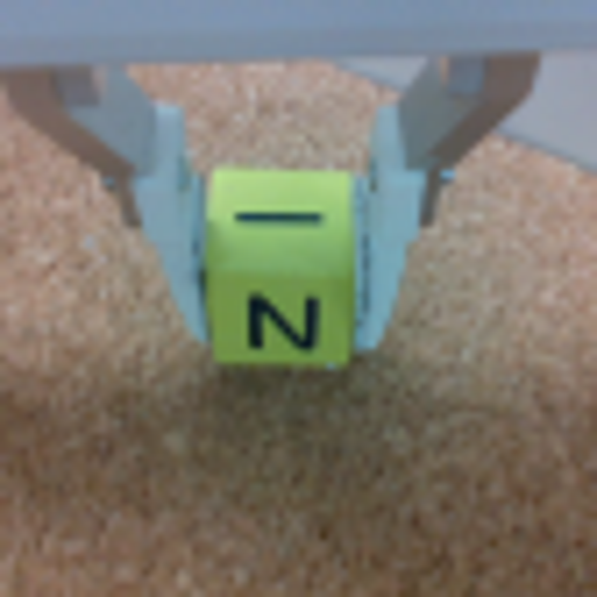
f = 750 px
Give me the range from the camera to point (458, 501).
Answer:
17.4 centimetres.
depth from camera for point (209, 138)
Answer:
24.5 centimetres.
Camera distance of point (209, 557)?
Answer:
16.3 centimetres.
